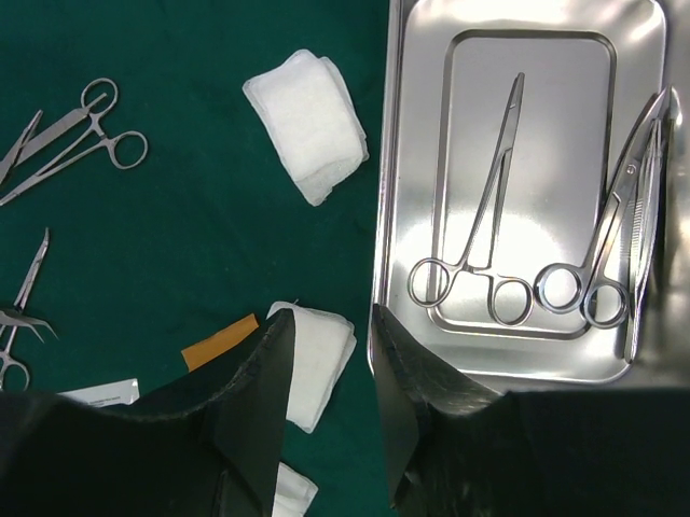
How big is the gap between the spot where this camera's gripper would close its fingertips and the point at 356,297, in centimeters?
11.0

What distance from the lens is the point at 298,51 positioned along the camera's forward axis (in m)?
0.26

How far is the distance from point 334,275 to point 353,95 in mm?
109

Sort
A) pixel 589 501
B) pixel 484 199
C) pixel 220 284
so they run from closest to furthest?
pixel 589 501 → pixel 484 199 → pixel 220 284

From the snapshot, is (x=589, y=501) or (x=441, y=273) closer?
(x=589, y=501)

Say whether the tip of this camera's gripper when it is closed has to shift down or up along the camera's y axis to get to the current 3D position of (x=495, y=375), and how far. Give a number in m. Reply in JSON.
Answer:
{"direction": "down", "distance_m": 0.047}

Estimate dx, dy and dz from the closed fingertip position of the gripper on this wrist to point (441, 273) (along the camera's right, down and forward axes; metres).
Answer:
(0.061, -0.012, 0.101)

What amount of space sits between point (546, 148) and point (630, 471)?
0.24 m

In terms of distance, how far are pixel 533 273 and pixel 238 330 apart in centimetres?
18.1

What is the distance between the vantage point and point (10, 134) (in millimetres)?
293

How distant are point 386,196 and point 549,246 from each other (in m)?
0.10

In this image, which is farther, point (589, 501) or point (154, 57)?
point (154, 57)

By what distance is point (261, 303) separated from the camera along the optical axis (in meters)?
0.27

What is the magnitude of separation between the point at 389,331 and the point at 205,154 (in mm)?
206

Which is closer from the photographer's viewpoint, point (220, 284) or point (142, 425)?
point (142, 425)

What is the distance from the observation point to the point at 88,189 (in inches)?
11.24

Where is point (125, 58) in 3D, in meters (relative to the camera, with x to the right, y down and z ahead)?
(-0.146, -0.134, 0.278)

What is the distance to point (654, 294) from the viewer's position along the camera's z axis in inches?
9.19

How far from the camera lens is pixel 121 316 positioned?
284mm

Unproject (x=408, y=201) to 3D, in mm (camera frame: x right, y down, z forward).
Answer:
(36, -35, 252)

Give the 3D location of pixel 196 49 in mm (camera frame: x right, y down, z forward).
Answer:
(-96, -136, 270)

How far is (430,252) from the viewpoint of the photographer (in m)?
0.25

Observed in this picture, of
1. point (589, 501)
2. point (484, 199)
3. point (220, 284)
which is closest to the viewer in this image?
point (589, 501)

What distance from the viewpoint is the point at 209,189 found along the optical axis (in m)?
0.27

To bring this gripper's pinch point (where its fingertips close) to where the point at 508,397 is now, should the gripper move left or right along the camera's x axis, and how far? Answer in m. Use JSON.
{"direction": "right", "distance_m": 0.018}

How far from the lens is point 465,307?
0.25 m

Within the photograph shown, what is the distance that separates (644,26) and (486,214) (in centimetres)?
13.2
